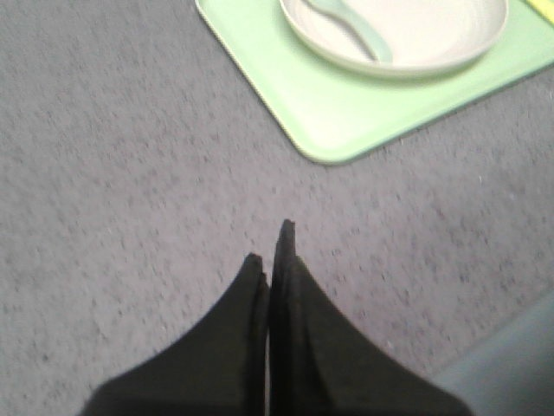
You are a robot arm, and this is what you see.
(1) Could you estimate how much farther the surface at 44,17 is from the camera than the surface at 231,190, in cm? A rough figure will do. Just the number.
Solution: 12
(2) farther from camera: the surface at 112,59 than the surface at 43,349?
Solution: Yes.
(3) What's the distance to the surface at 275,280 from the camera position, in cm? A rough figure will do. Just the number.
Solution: 12
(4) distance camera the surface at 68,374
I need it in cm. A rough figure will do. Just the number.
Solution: 26
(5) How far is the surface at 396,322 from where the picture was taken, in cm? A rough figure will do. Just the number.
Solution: 28
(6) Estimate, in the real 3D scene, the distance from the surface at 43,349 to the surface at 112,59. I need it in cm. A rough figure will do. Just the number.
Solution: 28
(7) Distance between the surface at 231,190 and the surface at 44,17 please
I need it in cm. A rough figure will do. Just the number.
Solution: 31
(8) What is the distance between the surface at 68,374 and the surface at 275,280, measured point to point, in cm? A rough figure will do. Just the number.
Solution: 21
